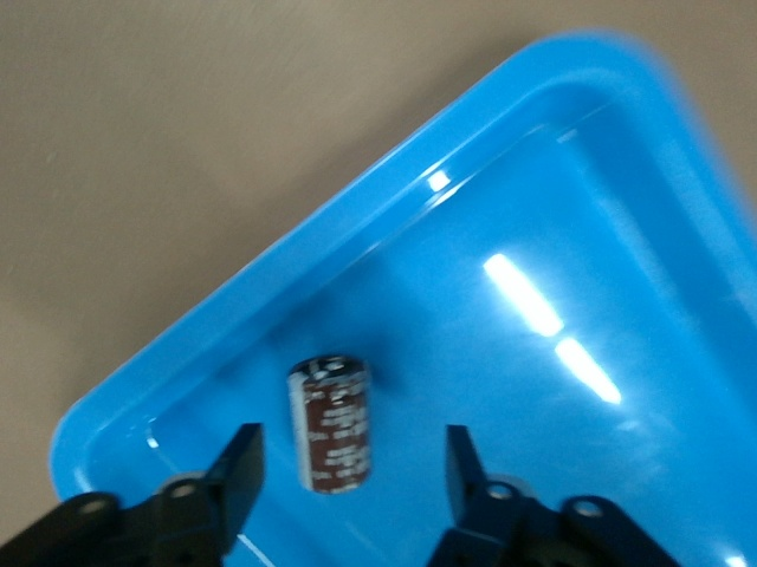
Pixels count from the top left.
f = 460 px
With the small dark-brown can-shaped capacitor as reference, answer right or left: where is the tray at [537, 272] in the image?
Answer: right
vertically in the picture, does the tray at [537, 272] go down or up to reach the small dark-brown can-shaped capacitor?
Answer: down
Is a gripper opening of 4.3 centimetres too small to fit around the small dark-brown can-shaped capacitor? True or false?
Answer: false
